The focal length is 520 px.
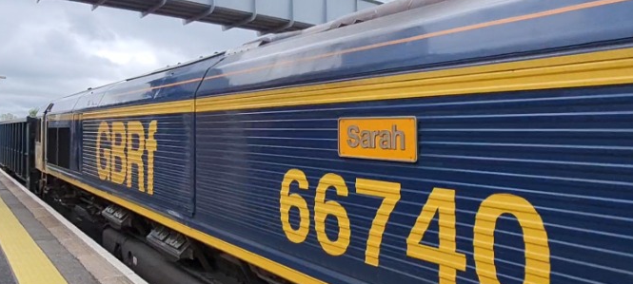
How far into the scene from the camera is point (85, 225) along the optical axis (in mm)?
10242

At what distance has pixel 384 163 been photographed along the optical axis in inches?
103

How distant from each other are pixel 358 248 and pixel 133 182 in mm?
4066

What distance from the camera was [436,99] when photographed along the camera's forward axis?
236cm

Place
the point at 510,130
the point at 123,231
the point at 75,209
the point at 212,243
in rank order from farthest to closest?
the point at 75,209, the point at 123,231, the point at 212,243, the point at 510,130

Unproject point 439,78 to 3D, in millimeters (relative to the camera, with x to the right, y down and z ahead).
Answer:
(555, -288, 2348)

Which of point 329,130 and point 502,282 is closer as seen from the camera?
point 502,282

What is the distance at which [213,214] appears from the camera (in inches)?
171

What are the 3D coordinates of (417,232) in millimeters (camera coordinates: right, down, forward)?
(469, 420, 2418)

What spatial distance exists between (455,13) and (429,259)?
3.73ft

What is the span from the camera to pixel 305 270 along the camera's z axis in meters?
3.15

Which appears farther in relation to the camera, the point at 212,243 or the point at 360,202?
the point at 212,243

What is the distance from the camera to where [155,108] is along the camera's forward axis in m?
5.50

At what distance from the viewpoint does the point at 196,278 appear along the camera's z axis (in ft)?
17.2

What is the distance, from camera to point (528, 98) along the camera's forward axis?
78.3 inches

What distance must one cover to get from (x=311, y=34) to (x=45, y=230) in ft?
21.1

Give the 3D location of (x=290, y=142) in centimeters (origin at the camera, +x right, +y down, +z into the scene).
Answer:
(-16, 0, 334)

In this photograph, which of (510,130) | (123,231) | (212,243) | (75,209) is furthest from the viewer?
(75,209)

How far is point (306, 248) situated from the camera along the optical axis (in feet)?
10.4

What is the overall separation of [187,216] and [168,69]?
1.92 m

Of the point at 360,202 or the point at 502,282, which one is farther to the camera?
the point at 360,202

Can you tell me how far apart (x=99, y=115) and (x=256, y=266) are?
4.54m

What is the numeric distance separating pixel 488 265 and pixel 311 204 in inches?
50.1
